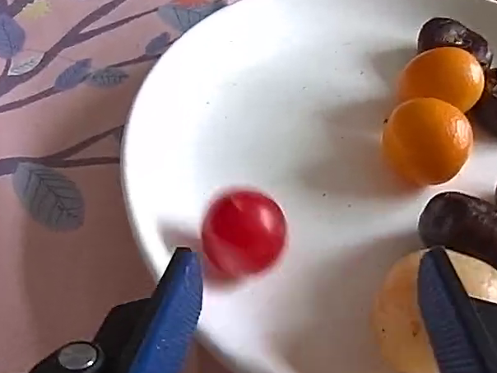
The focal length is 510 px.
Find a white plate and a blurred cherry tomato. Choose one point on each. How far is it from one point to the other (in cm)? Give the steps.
White plate: pixel (234, 88), depth ≈ 24.0 cm
Blurred cherry tomato: pixel (243, 232), depth ≈ 15.4 cm
Gap across the image ≈ 5.5 cm
Depth gap = 24.0 − 15.4 = 8.6 cm
Total distance = √(gap across the image² + depth gap²) = √(5.5² + 8.6²) = 10.2 cm
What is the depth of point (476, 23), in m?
0.289
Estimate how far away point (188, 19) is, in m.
0.304
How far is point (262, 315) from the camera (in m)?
0.162
